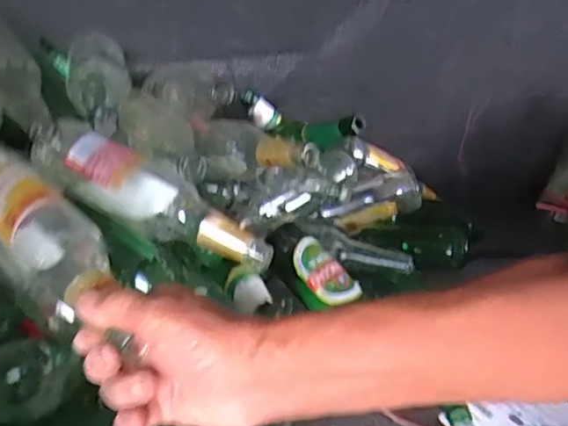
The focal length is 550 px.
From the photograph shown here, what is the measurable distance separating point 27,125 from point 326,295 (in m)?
0.384

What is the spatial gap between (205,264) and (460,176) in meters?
0.718

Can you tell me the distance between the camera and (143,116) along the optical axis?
65.4cm

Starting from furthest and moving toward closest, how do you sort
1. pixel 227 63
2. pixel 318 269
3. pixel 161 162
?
pixel 227 63 > pixel 318 269 > pixel 161 162

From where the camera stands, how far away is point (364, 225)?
873 millimetres

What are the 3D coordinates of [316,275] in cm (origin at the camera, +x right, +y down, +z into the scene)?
(4.0, 7.8, 68.2)

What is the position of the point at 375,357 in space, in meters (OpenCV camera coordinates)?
(0.053, 0.083, 0.316)

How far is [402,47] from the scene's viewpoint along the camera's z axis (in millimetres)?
1094

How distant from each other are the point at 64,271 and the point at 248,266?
0.166 metres

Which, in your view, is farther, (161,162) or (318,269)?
(318,269)

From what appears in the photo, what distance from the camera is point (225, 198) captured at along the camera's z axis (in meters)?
0.820

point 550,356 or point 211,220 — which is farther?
point 211,220

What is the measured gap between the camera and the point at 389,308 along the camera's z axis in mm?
322

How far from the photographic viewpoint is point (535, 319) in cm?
30.5

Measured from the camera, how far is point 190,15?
890 mm

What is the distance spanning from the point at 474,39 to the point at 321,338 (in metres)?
0.905

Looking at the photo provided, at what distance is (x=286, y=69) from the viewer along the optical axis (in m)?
0.870

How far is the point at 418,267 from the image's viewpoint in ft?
2.708

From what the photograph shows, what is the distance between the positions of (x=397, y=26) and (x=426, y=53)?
0.096 m

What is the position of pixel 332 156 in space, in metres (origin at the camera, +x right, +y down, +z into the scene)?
(0.074, -0.086, 0.832)

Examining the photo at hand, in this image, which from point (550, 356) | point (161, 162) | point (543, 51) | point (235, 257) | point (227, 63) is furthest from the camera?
point (543, 51)

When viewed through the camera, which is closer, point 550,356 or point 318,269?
point 550,356
